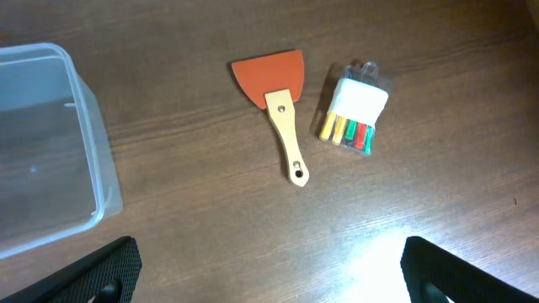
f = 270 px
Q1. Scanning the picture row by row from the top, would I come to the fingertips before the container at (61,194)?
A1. no

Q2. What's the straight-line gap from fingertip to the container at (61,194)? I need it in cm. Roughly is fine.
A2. 35 centimetres

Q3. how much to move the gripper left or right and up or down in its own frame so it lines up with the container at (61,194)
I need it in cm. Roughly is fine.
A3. left: 26 centimetres, down: 12 centimetres

